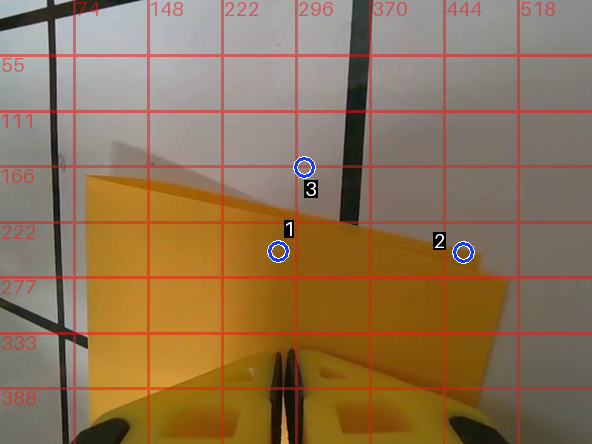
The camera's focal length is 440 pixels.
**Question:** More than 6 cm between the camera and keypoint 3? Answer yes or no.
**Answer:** Yes

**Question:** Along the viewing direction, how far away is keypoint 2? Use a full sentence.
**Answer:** The depth at keypoint 2 is 7.4 cm.

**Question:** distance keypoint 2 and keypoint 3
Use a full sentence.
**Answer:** In the real scene, keypoint 2 and keypoint 3 are separated by 3.4 cm, point to point.

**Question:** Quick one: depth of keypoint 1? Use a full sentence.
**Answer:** In this image, the depth of keypoint 1 is roughly 9.0 cm.

